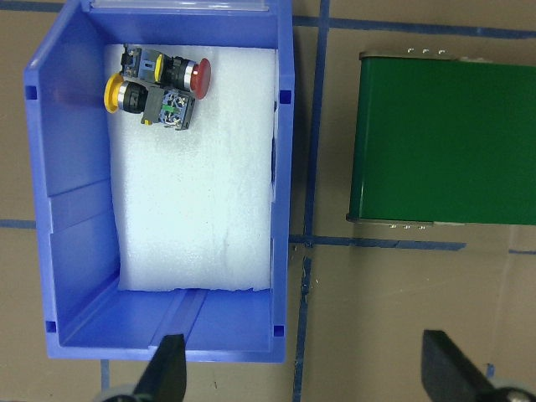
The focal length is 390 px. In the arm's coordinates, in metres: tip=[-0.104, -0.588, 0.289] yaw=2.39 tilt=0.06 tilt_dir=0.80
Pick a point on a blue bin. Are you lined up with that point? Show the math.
Blue bin: pixel (95, 320)
Spot straight below the gripper: (285, 239)
Offset right in the image: about -0.178 m
Offset up in the image: about -0.086 m
Image right, in the arm's axes = (cos(yaw), sin(yaw)) = (cos(2.39), sin(2.39)) = (-0.731, 0.683)
Image up, in the arm's axes = (-sin(yaw), cos(yaw)) = (-0.683, -0.731)
Move = offset right * image right + offset up * image up = -0.178 * (-0.731, 0.683) + (-0.086) * (-0.683, -0.731) = (0.189, -0.059) m
Goal = tip + move = (-0.104, -0.588) + (0.189, -0.059) = (0.085, -0.647) m
Distance to move = sqrt(0.189^2 + (-0.059)^2) = 0.198 m
Lined up (within 0.02 m)? 0.198 >= 0.02, so no
